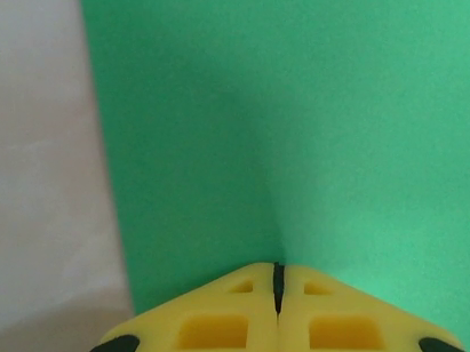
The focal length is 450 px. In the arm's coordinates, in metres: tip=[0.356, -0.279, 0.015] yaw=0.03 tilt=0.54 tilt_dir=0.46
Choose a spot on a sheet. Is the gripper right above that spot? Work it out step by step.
Sheet: pixel (294, 76)
Where the gripper would land: (274, 284)
Gap right in the picture ≈ 0.003 m
Gap up in the picture ≈ 0.045 m
Picture right, in the arm's axes = (cos(yaw), sin(yaw)) = (cos(0.03), sin(0.03)) = (1.000, 0.030)
Picture up, in the arm's axes = (-sin(yaw), cos(yaw)) = (-0.030, 1.000)
Move = gap right · picture right + gap up · picture up = 0.003 · (1.000, 0.030) + 0.045 · (-0.030, 1.000) = (0.002, 0.045) m
Goal = tip + move = (0.356, -0.279) + (0.002, 0.045) = (0.358, -0.234) m
Distance to move = √(0.002² + 0.045²) = 0.045 m
Lined up (within 0.02 m)? 0.045 ≥ 0.02, so no
